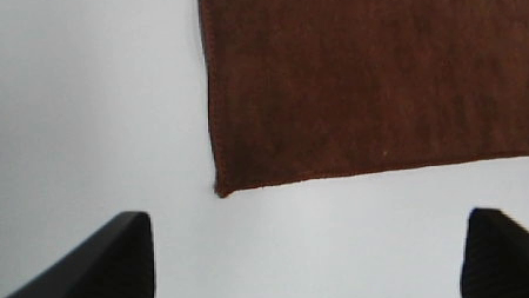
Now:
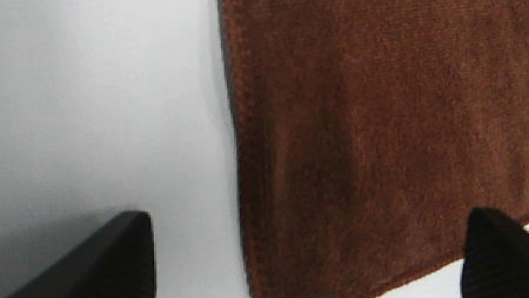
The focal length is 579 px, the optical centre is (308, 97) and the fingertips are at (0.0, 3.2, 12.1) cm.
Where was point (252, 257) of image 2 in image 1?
[213, 135]
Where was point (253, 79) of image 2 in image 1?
[216, 37]
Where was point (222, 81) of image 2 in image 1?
[199, 37]
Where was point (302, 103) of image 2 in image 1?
[248, 54]
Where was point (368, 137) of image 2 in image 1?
[296, 82]
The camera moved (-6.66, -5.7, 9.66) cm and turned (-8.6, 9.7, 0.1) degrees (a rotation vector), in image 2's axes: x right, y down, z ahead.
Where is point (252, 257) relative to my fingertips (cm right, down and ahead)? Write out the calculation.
Match in image 1: (213, 135)
Lens distortion: small
Without the rotation = (213, 135) rotated by (8.6, -9.7, -0.1) degrees = (108, 48)
Disparity in y = 48 - 257 = -209 px
Pixels from centre = 48 - 97 = -49 px
Depth = (focal length × move down - pixels from centre × move ahead) / disparity = (579 × (-5.7) - (-49) × 9.66) / (-209) = (-3300.3 - (-473.34)) / (-209) = -2826.96 / (-209) = 13.5 cm
Right of the camera = (x - centre x) × depth / focal length = (252 - 308) × 13.5 / 579 = -1.3 cm
Down from the camera = (y - centre y) × depth / focal length = (257 - 97) × 13.5 / 579 = 3.7 cm
From the fingertips = (right, down, depth) - fingertips = (-1.3, 3.7, 13.5) - (0.0, 3.2, 12.1) = (-1.3, 0.5, 1.4) cm
Between the fingers? maybe
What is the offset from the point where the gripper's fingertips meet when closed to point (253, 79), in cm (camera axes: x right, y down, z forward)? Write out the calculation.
Match in image 1: (216, 37)
Lens distortion: small
Without the rotation = (216, 37) rotated by (8.6, -9.7, -0.1) degrees = (107, -58)
Disparity in x = 107 - 253 = -146 px
Pixels from centre = 107 - 308 = -201 px
Depth = (focal length × move right - pixels from centre × move ahead) / disparity = (579 × (-6.66) - (-201) × 9.66) / (-146) = (-3856.14 - (-1941.66)) / (-146) = -1914.48 / (-146) = 13.1 cm
Right of the camera = (x - centre x) × depth / focal length = (253 - 308) × 13.1 / 579 = -1.2 cm
Down from the camera = (y - centre y) × depth / focal length = (79 - 97) × 13.1 / 579 = -0.4 cm
From the fingertips = (right, down, depth) - fingertips = (-1.2, -0.4, 13.1) - (0.0, 3.2, 12.1) = (-1.2, -3.6, 1.0) cm
Between the fingers? no
